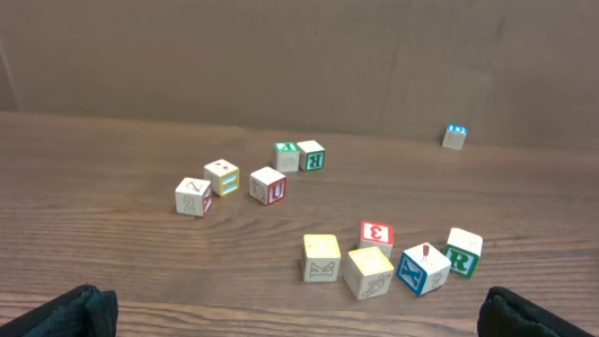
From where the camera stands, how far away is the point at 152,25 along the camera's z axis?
573 mm

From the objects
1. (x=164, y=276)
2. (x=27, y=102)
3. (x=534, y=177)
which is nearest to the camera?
(x=164, y=276)

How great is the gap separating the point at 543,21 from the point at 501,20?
61 millimetres

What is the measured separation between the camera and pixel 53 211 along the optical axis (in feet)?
1.24

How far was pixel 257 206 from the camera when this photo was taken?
421 millimetres

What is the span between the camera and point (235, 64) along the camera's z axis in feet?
1.95

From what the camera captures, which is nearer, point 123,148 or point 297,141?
point 123,148

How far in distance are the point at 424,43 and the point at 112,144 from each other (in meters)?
0.49

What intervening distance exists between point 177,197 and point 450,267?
0.28m

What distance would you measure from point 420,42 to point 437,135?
0.16 meters

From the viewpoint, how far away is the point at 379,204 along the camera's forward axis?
1.475 ft

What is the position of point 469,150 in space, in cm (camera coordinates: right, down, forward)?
(28.0, -2.9, 61.5)

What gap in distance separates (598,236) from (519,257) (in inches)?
5.01

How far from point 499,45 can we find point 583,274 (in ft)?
1.17

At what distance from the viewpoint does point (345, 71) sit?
0.59 m

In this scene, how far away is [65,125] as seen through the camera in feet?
1.87

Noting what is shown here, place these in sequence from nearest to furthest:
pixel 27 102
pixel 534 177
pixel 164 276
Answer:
pixel 164 276
pixel 534 177
pixel 27 102

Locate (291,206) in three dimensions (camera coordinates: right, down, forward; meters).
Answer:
(-0.010, 0.045, 0.427)

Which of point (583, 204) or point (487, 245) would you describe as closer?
point (487, 245)

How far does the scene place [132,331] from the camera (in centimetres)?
26.4

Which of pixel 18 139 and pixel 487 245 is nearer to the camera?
pixel 487 245

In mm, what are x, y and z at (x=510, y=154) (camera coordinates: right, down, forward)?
(346, -22, 615)

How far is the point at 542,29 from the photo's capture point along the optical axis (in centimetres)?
56.0
